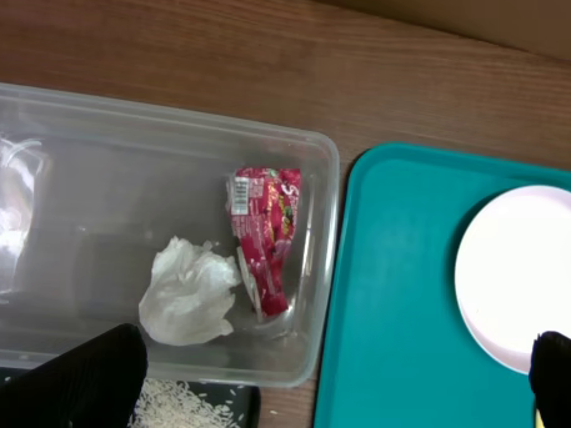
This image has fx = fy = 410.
Tell me the gap between the fingertips and the round pale plate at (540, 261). (Unit: metres) Round it. 0.39
left/right distance from the fingertips to the red snack wrapper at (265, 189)
(Unit: metres) Round it. Use signs: + is right. -0.07
How far ahead of your fingertips is the red snack wrapper, counting only the way the gripper faces (metres)? Round it. 0.27
